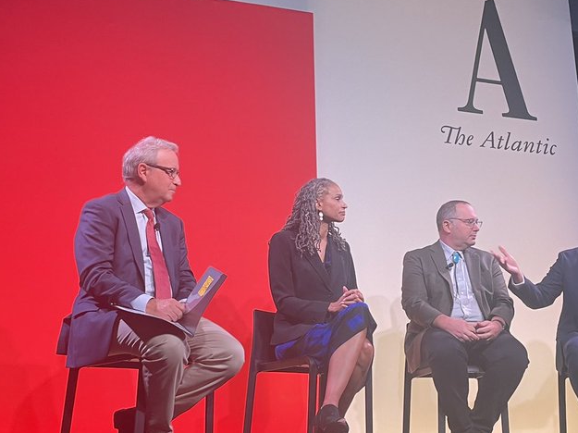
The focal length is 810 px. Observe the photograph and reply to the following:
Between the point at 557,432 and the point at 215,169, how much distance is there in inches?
94.2

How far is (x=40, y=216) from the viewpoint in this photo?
12.9 feet

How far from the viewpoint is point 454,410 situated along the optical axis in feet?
11.3

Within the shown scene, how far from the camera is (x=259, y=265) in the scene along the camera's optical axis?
13.7 ft

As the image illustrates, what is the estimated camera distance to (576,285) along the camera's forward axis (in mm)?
3875

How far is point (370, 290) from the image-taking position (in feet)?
14.2

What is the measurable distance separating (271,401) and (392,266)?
38.9 inches

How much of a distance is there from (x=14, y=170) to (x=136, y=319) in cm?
150

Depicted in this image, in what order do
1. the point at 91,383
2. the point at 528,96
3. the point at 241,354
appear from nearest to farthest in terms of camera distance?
the point at 241,354 → the point at 91,383 → the point at 528,96

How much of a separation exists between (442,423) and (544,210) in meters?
1.73

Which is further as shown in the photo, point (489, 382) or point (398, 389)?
point (398, 389)

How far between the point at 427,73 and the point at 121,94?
178cm

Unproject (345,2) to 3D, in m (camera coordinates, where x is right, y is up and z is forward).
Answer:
(0.34, 1.26, 4.77)

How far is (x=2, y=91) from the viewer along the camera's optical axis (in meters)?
4.06

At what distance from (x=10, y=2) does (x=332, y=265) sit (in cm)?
211

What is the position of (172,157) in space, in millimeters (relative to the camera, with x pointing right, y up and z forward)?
(-462, 234, 3316)

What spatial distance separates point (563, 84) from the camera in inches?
200

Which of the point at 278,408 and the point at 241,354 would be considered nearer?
the point at 241,354

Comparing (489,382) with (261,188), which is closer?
(489,382)

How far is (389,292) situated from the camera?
4.35 m

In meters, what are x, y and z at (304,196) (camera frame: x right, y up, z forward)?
(0.08, 0.09, 3.70)

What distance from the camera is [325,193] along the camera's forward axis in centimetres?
365

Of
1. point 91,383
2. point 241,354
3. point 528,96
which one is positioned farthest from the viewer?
point 528,96
